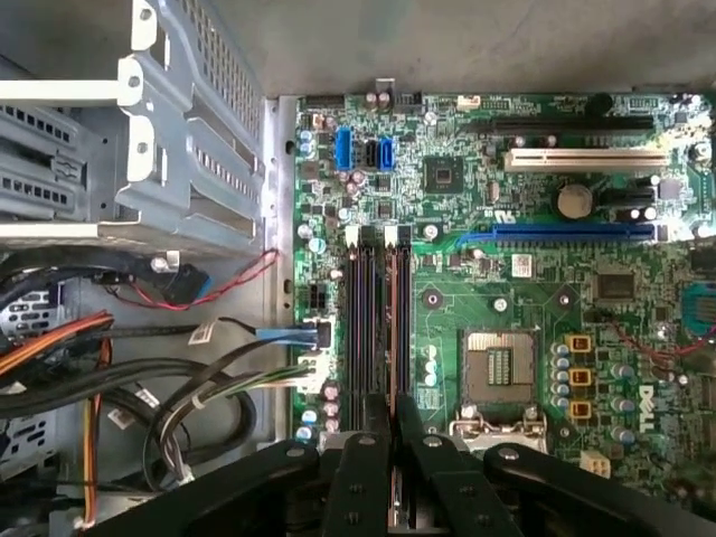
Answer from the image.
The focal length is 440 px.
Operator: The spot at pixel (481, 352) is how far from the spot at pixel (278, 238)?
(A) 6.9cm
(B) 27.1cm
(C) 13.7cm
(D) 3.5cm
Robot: (C)
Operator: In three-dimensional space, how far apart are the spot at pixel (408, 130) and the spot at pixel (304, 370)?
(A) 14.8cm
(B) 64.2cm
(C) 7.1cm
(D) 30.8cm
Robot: (A)
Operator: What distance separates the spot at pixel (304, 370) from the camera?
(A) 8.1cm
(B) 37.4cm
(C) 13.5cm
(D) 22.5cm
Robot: (D)
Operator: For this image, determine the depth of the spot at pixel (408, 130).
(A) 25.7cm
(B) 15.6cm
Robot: (A)
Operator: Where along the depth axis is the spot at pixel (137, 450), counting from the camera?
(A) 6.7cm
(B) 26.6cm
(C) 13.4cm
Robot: (B)
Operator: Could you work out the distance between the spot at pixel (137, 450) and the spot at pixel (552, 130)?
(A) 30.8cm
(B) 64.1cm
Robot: (A)
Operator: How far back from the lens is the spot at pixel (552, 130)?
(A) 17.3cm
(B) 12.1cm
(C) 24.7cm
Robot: (C)
